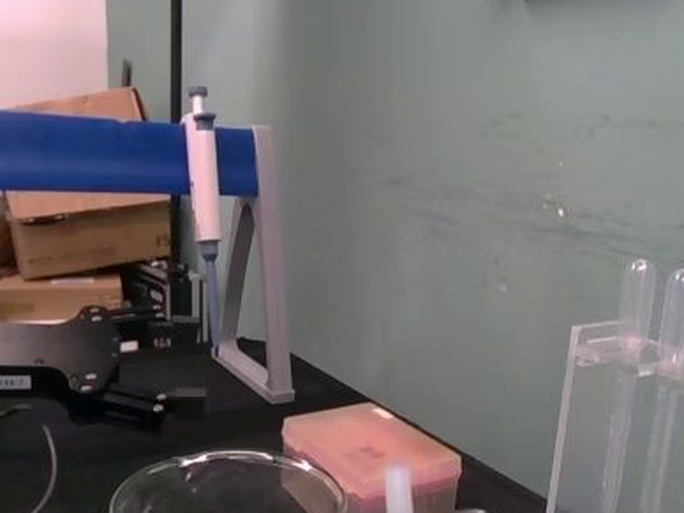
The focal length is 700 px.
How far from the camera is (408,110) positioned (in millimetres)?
1095

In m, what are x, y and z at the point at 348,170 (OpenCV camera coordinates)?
(0.012, -0.153, 1.247)

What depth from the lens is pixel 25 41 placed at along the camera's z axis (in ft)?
8.23

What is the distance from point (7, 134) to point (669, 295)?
0.53 meters

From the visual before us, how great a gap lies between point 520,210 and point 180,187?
0.44 metres

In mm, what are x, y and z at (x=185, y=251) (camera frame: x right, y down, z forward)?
(-403, -12, 1825)

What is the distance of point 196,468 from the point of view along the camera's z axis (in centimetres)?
31.5

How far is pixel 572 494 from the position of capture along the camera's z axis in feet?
1.06

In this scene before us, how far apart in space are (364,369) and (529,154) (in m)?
0.51

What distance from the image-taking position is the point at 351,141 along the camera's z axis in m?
1.23

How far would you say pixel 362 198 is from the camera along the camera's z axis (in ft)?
3.97

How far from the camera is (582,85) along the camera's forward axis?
810 mm

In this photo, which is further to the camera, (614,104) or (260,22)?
(260,22)

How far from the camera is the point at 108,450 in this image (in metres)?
0.58

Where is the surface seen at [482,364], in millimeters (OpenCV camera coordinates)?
(197, 151, 963)

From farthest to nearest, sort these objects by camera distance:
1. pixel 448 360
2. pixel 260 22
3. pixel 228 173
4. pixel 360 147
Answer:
1. pixel 260 22
2. pixel 360 147
3. pixel 448 360
4. pixel 228 173

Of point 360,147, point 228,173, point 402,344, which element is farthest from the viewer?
point 360,147

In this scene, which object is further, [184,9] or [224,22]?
[184,9]

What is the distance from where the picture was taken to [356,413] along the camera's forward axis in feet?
1.78

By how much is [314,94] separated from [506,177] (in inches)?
21.24

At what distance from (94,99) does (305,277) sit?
0.82 meters

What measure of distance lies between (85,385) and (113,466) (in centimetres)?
18.4
